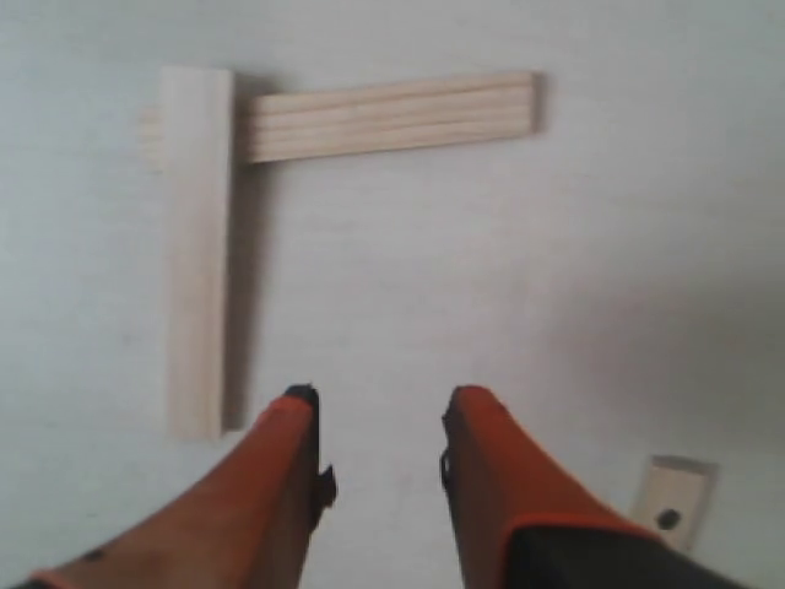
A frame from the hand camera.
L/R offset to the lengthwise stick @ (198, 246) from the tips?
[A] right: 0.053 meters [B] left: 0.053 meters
[B]
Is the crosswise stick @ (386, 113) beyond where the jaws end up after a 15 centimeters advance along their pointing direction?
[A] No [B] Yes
[A]
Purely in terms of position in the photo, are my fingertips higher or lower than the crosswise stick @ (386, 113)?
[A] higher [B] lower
[B]
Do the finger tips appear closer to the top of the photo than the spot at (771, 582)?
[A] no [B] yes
[B]
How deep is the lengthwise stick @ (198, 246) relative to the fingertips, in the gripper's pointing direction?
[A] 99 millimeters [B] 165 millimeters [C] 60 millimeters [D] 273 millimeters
[C]
